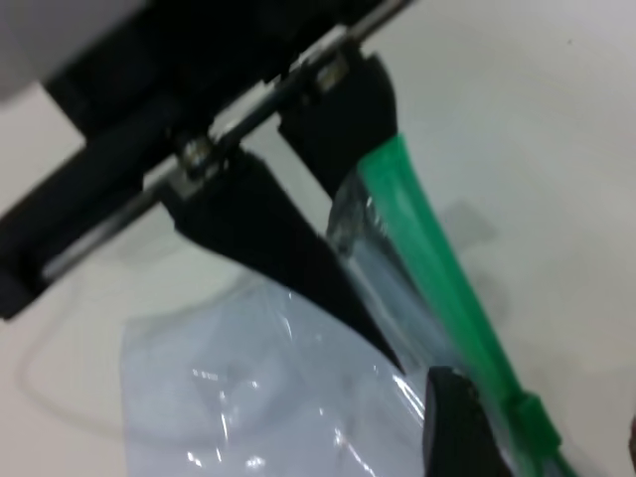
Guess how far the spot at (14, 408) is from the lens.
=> Its depth is about 30.0cm.
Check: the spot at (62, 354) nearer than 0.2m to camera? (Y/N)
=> N
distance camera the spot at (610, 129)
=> It's 28.9cm away.
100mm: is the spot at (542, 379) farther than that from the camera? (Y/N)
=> Y
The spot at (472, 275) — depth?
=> 27.4cm.
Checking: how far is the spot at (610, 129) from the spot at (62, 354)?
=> Around 29.1cm, point to point.
